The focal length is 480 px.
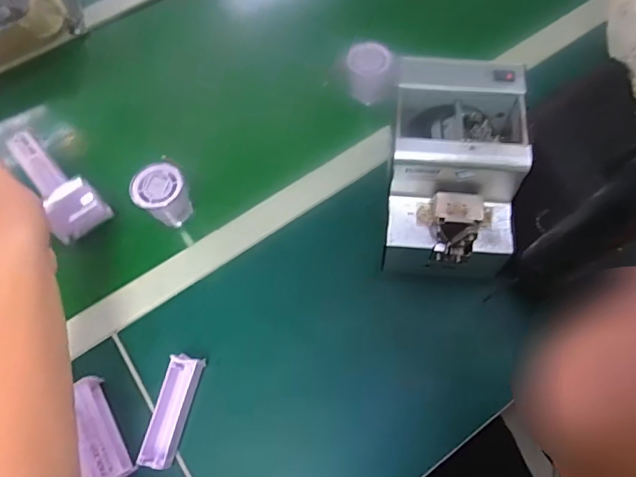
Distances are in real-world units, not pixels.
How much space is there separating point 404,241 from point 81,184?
367 mm

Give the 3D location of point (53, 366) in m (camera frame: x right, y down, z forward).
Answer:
(-0.209, 0.101, 0.392)

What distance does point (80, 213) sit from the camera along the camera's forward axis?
0.558m

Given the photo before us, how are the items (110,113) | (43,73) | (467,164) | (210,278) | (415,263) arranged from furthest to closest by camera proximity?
(110,113) > (43,73) > (210,278) > (415,263) > (467,164)

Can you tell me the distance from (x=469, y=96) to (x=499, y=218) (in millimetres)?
121

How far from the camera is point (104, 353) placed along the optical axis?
0.515 m

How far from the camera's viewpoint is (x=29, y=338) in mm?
375

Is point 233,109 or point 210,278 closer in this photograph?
point 210,278

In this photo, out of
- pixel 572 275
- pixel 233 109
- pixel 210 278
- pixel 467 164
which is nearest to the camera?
pixel 572 275

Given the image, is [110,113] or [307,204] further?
[110,113]

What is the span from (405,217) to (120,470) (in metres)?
0.355

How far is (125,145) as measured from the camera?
2.988ft

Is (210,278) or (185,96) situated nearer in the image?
(210,278)

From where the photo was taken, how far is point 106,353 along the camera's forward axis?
515 mm

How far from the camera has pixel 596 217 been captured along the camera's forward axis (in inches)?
11.36

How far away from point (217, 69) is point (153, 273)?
50.9 cm

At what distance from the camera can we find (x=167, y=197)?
0.537 meters

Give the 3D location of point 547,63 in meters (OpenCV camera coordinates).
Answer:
(0.308, -0.235, 0.623)

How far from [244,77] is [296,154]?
17.7cm

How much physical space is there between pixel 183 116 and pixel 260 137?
0.151m

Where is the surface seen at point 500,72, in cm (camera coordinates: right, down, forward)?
(17.5, -16.0, 45.1)

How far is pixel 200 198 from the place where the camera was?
0.969 metres

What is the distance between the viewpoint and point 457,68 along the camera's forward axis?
18.40 inches
